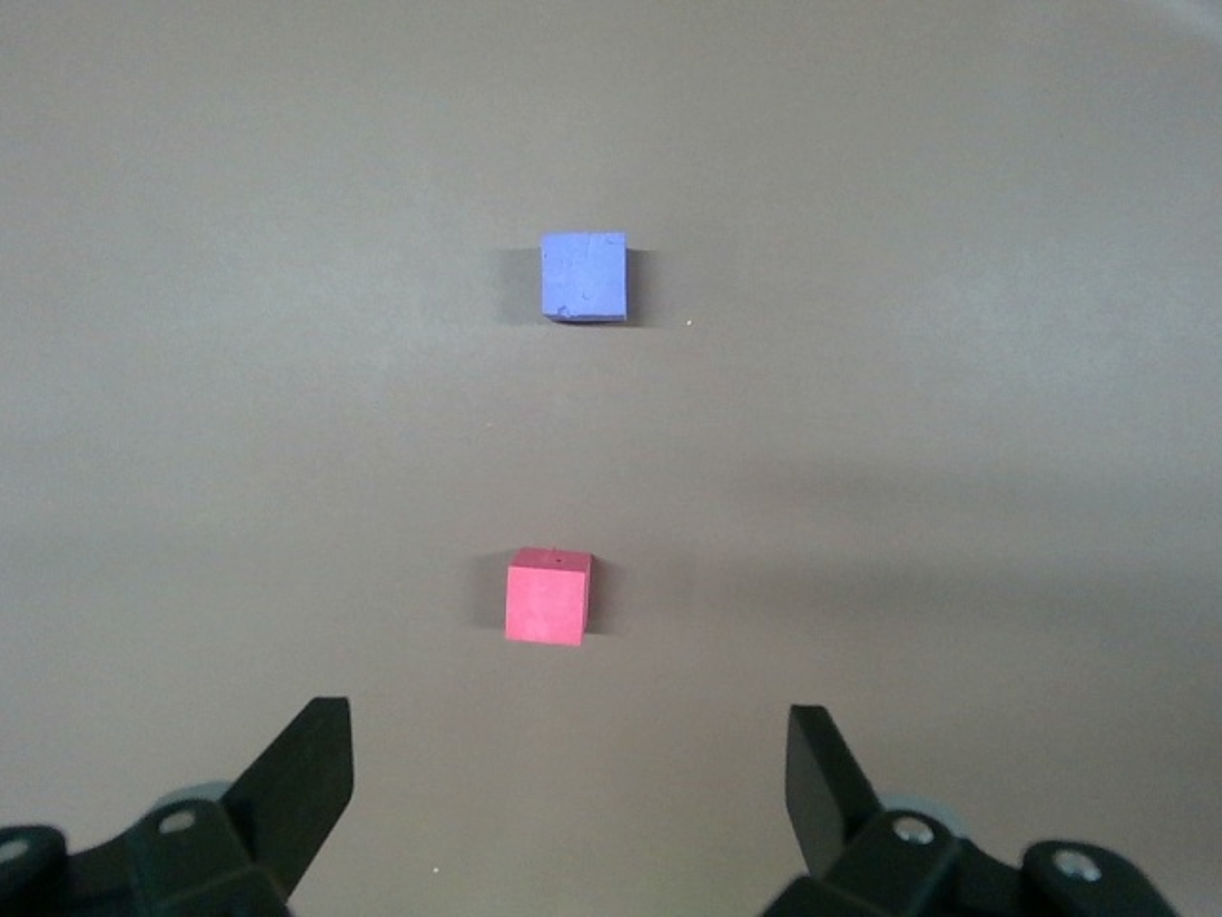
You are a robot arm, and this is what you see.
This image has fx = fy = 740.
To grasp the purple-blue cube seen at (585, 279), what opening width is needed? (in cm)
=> 6.3cm
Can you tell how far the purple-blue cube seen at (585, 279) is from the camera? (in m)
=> 0.539m
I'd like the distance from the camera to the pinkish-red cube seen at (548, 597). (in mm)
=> 568mm
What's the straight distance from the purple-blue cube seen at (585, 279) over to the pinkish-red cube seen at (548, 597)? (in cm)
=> 23.9cm
